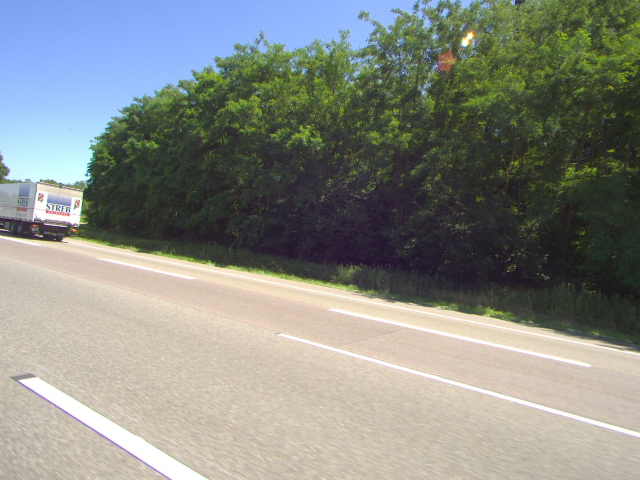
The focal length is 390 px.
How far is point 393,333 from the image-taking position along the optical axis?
27.8 ft

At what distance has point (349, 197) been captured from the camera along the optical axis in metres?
25.7

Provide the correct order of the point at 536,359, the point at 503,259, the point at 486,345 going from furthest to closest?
the point at 503,259 → the point at 486,345 → the point at 536,359

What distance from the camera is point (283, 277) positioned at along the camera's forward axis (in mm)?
19945

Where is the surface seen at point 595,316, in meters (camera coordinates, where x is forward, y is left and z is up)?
(14.58, -10.43, -2.79)

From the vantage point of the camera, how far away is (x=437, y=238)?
63.9 ft

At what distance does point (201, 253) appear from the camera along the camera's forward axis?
26.2 m

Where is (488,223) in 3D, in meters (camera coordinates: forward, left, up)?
(17.79, -7.67, 0.72)

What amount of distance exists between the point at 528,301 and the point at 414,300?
4672 millimetres

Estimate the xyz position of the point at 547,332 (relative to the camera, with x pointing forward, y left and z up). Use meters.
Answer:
(12.30, -7.26, -2.83)

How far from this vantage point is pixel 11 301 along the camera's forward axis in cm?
701

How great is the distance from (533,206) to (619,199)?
10.8ft

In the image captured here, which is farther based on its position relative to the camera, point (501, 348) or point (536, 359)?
point (501, 348)

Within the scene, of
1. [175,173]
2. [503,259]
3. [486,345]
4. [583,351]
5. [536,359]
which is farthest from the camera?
[175,173]

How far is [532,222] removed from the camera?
63.5 ft

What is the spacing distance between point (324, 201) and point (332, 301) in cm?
1444

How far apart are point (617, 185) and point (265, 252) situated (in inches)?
808

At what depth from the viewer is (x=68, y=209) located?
25.1 meters

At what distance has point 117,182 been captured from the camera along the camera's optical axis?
40681 millimetres

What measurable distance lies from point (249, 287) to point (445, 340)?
7.53 metres

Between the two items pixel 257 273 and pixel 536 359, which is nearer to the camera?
pixel 536 359

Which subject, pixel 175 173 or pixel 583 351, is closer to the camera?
pixel 583 351

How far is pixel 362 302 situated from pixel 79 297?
8.62 meters
